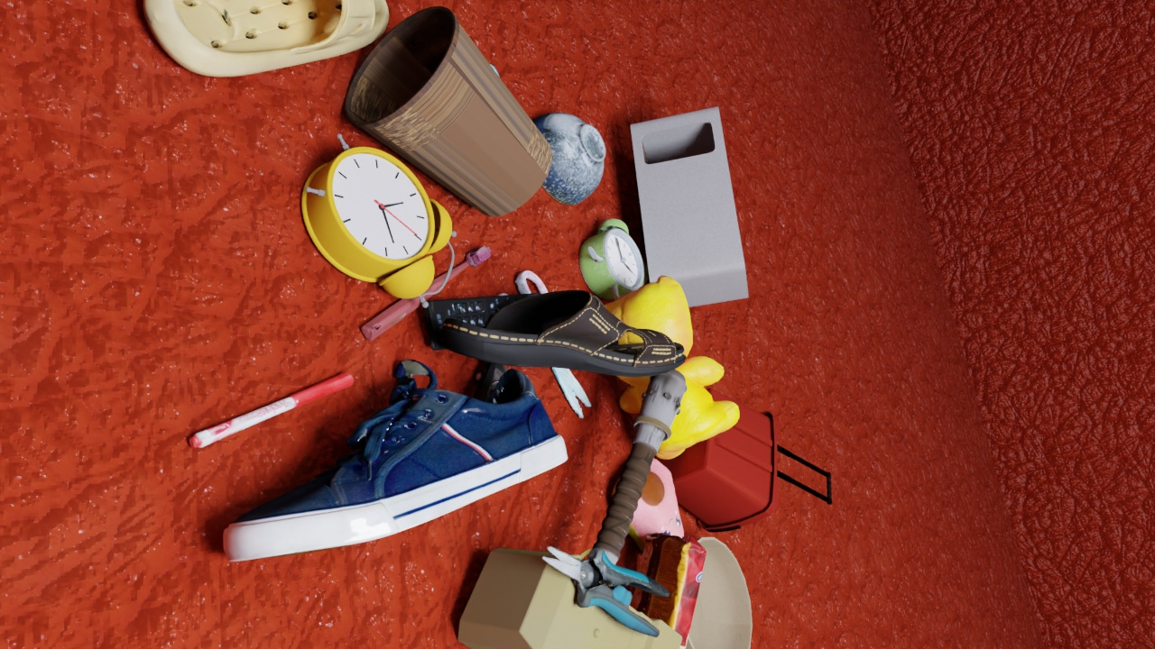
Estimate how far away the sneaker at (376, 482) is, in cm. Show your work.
Edge pixels: (222, 538), (541, 402)
Real size across the line of sight: about 26.6 cm
Apparent size = sqrt((541 - 222)^2 + (538 - 402)^2) = 347 px
Focal length: about 830 px
Depth = focal length * real size / apparent size = 830 * 26.6 / 347 = 63.6 cm
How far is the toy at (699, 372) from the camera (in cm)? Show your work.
Edge pixels: (624, 295), (700, 442)
Real size across the line of sight: about 18.5 cm
Apparent size = sqrt((700 - 624)^2 + (442 - 295)^2) = 165 px
Depth = focal length * real size / apparent size = 830 * 18.5 / 165 = 93.1 cm
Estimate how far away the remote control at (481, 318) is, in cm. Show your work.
Edge pixels: (428, 302), (529, 295)
Real size across the line of sight: about 9.8 cm
Apparent size = sqrt((529 - 428)^2 + (302 - 295)^2) = 101 px
Depth = focal length * real size / apparent size = 830 * 9.8 / 101 = 80.5 cm
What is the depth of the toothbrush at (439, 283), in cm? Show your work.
Edge pixels: (363, 335), (488, 248)
Real size across the line of sight: about 14.3 cm
Apparent size = sqrt((488 - 363)^2 + (335 - 248)^2) = 152 px
Depth = focal length * real size / apparent size = 830 * 14.3 / 152 = 78.1 cm
